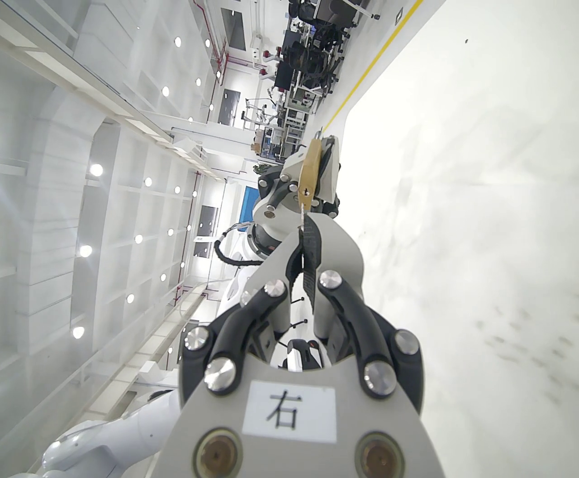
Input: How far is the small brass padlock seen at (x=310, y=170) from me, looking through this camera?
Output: 16.2 centimetres.
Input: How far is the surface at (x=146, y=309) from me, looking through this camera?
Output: 504.7 centimetres.
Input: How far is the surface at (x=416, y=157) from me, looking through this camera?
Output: 30.4 centimetres.
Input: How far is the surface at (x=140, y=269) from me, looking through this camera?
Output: 464.3 centimetres.
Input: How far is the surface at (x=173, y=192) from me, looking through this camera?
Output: 554.9 centimetres.
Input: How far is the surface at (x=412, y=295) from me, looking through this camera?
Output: 27.1 centimetres.
